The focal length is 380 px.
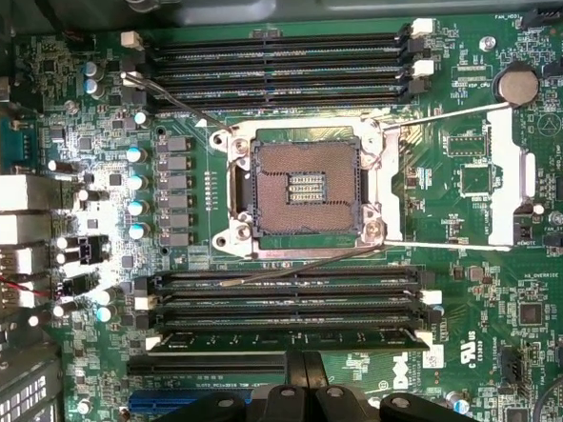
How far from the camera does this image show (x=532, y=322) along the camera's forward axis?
20.4cm

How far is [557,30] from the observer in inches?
8.01

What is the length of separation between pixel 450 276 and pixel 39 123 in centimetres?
24.6

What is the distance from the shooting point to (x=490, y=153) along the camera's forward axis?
0.205m

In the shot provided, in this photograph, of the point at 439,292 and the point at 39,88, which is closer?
the point at 439,292

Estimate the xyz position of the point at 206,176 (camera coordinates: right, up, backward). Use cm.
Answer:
(-4.2, 1.9, -20.8)

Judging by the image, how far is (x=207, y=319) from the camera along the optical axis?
20.7cm

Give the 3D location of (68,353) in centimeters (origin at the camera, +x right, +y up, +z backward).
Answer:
(-12.4, -8.3, -21.1)

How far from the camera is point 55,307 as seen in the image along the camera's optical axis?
0.198 m

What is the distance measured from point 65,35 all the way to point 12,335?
0.162 meters

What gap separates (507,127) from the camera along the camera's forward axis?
15.5cm

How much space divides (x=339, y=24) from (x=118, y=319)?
20.6cm

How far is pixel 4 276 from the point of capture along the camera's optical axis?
0.637ft

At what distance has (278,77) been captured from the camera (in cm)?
20.4
